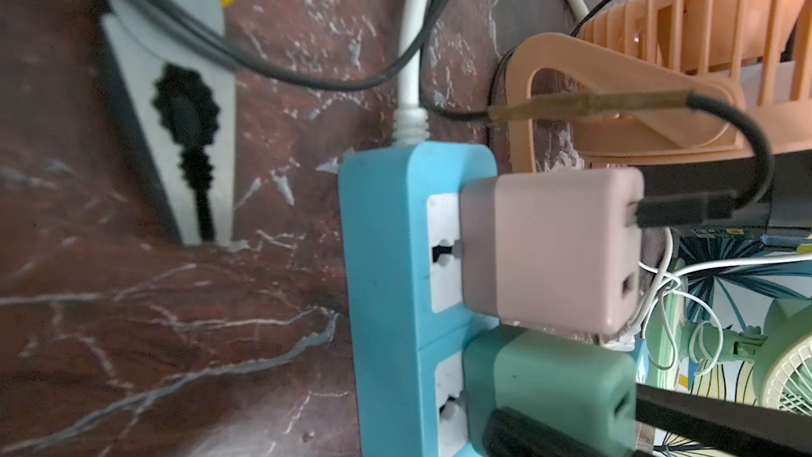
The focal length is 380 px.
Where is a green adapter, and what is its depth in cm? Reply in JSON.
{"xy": [555, 383], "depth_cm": 10.7}
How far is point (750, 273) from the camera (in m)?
0.626
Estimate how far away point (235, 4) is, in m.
0.097
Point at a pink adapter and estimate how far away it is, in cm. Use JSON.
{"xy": [550, 247], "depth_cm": 10.4}
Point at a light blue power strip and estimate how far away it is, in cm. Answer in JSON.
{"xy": [389, 301], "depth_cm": 11.9}
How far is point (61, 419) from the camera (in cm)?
7.9
